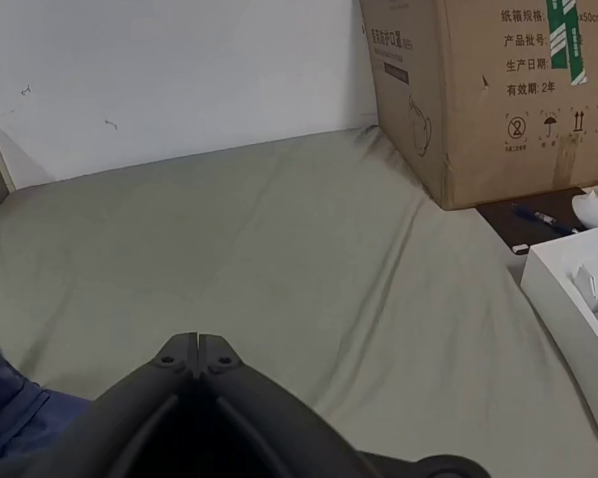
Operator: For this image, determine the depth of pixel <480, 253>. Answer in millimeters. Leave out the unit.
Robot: 540
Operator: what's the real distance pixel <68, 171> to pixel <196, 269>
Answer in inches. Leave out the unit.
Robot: 39.5
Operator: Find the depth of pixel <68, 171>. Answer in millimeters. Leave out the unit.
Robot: 1215
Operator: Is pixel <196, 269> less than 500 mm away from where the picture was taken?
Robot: No.
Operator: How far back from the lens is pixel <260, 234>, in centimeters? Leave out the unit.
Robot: 67.2
